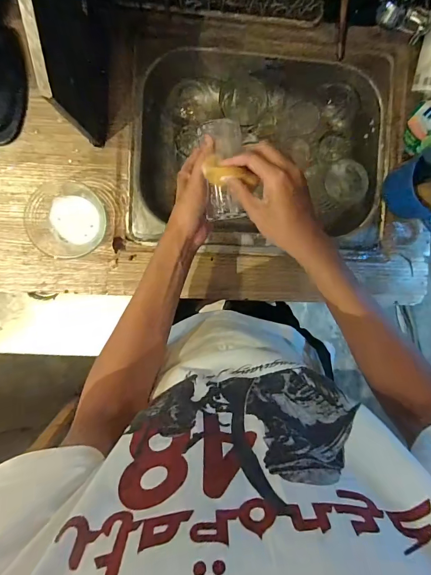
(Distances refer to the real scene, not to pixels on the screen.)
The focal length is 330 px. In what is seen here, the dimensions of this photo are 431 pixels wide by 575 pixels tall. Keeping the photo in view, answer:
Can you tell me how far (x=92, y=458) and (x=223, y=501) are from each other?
0.446 ft

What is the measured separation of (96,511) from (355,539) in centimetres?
17.7

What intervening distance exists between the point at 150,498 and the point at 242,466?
7.4cm

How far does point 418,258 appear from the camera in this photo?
596 mm

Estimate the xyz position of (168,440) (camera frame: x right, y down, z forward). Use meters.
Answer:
(-0.040, 0.135, 0.314)

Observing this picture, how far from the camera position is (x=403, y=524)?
242mm

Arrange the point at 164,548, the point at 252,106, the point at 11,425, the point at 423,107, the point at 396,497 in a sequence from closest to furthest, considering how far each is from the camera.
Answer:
the point at 164,548
the point at 396,497
the point at 423,107
the point at 252,106
the point at 11,425

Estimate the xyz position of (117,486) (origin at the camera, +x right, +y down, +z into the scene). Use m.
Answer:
(-0.074, 0.151, 0.275)

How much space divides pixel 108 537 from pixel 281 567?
0.371 ft

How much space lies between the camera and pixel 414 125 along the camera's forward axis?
516 mm

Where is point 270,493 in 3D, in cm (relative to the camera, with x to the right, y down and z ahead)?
(4.1, 15.1, 25.9)

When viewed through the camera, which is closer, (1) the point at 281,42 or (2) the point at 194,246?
(2) the point at 194,246

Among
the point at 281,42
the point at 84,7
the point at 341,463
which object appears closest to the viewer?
the point at 341,463

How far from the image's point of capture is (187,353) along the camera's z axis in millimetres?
482

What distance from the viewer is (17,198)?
1.868ft

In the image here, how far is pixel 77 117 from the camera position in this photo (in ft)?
1.645

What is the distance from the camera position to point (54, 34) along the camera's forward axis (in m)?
0.432

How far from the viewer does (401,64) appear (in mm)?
547

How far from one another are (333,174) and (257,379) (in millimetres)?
354

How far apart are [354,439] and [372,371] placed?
12.2 centimetres

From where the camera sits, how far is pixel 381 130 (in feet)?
1.903

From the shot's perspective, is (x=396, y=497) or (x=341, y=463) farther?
(x=341, y=463)

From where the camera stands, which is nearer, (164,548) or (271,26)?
(164,548)
